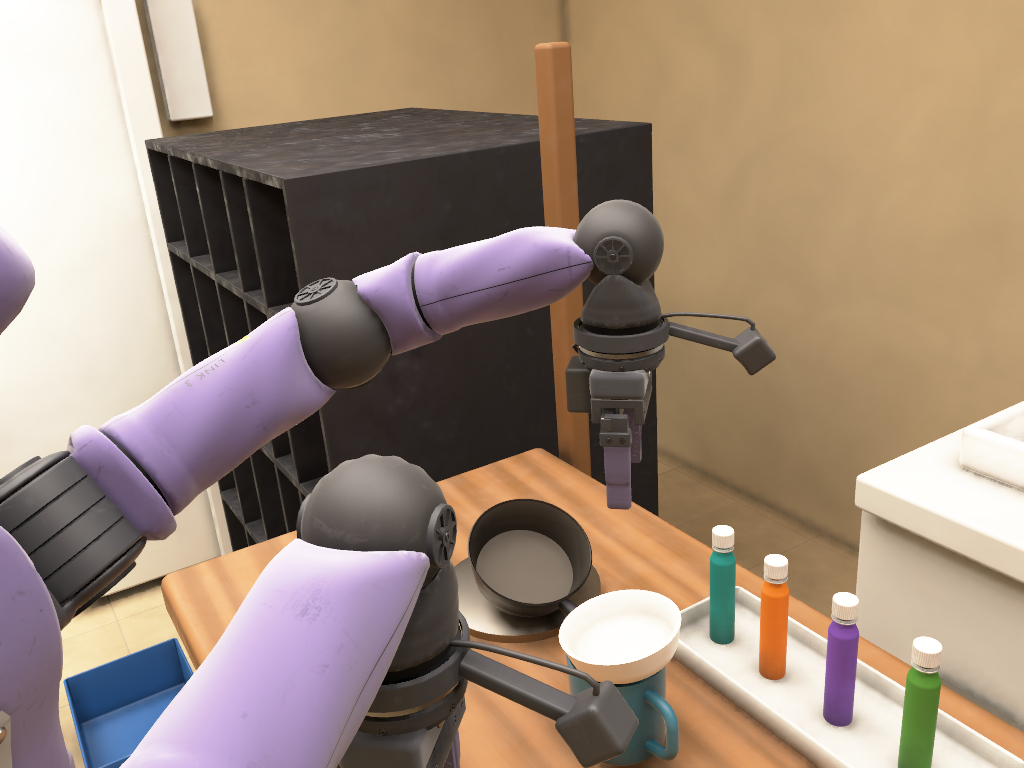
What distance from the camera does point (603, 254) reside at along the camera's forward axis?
0.625 meters

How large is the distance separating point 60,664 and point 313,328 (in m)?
0.269

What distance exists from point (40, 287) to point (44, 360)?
19.3cm

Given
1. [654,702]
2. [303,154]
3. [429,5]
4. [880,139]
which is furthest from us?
[429,5]

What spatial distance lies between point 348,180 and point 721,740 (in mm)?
904

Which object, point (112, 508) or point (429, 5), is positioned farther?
point (429, 5)

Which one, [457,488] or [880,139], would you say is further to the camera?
[880,139]

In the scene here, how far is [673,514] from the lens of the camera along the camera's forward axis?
9.496 feet

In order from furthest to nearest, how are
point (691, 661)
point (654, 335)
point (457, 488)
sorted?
1. point (457, 488)
2. point (691, 661)
3. point (654, 335)

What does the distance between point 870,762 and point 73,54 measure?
2.292 meters

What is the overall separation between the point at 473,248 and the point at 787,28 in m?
2.036

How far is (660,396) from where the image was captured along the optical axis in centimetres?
322.7

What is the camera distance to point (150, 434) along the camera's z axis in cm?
60.6

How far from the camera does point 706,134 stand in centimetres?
271.3

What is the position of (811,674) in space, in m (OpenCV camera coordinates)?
(0.297, 0.288, 0.905)

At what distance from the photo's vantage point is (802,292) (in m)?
2.553

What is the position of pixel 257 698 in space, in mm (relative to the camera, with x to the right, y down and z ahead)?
(-81, 100, 291)

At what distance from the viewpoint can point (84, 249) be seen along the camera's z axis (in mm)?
2360

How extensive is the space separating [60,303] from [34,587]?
210.2cm

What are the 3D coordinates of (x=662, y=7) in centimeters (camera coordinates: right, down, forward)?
(45.1, -112.8, 273.5)

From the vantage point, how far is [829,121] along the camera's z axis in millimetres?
2333

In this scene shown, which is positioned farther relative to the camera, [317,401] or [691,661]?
[691,661]

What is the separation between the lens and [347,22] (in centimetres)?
275.8
